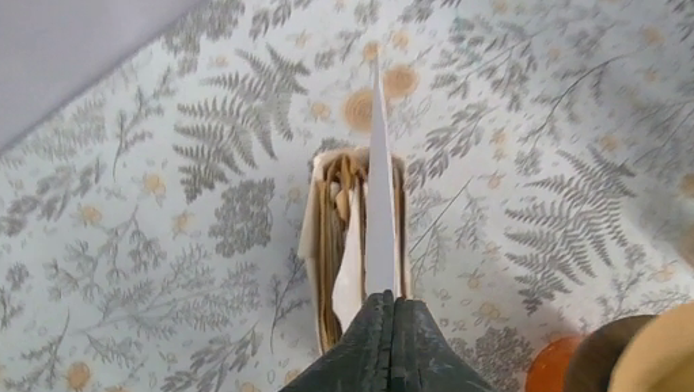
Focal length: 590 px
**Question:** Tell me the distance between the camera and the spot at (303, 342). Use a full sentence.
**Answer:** Judging by eye, the spot at (303, 342) is 18.6 inches from the camera.

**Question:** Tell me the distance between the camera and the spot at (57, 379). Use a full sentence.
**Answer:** Judging by eye, the spot at (57, 379) is 18.9 inches from the camera.

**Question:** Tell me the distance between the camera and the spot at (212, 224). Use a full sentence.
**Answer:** Judging by eye, the spot at (212, 224) is 19.9 inches from the camera.

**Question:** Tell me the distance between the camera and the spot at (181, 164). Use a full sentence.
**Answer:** Judging by eye, the spot at (181, 164) is 20.6 inches from the camera.

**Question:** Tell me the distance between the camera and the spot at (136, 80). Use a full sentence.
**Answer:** Judging by eye, the spot at (136, 80) is 21.7 inches from the camera.

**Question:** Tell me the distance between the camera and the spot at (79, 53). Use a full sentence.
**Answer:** Judging by eye, the spot at (79, 53) is 20.7 inches from the camera.

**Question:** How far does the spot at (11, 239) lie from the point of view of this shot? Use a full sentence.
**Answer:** The depth of the spot at (11, 239) is 20.4 inches.

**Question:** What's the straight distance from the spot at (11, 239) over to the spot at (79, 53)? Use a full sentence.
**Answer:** The actual distance between the spot at (11, 239) and the spot at (79, 53) is close to 6.6 inches.

